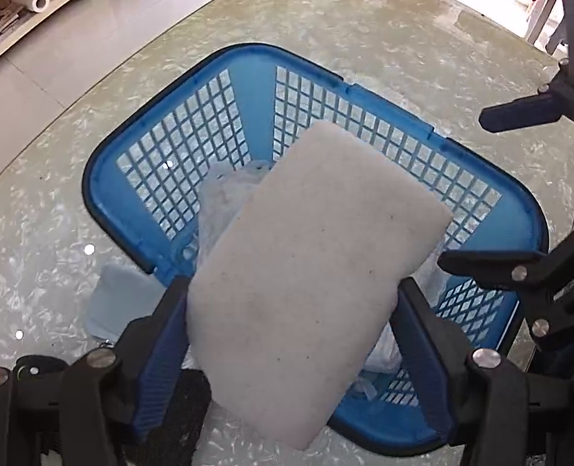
How far into the scene is the point at <375, 382>, counting from the camera?
=> 28.0 cm
Of the point at <552, 327> and the point at <24, 91>, which one is farther from the camera?
=> The point at <24, 91>
distance from camera to the point at <134, 369>?
=> 7.6 cm
Please compare the point at <36, 106> and the point at <211, 312> and say which is nearer to the camera.
=> The point at <211, 312>
Could you estimate how far the point at <131, 264> is from the camera?
=> 33.0 cm
distance the point at <134, 369> and the point at <211, 312>
=> 3.2 cm
